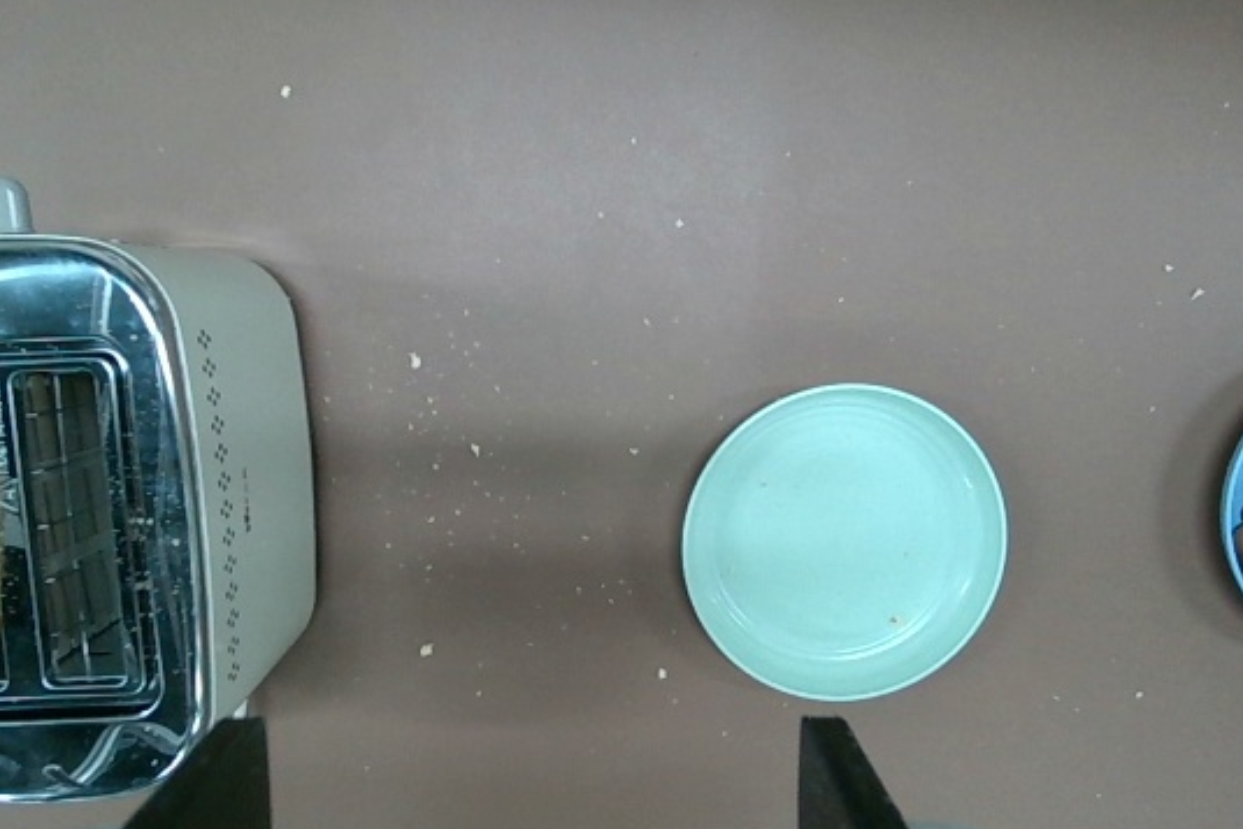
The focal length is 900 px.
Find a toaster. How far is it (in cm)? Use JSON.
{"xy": [133, 372], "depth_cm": 37.1}
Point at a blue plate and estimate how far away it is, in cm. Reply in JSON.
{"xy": [846, 530], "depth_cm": 56.3}
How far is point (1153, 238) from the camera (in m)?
0.55
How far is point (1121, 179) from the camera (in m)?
0.54
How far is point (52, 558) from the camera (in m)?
0.40
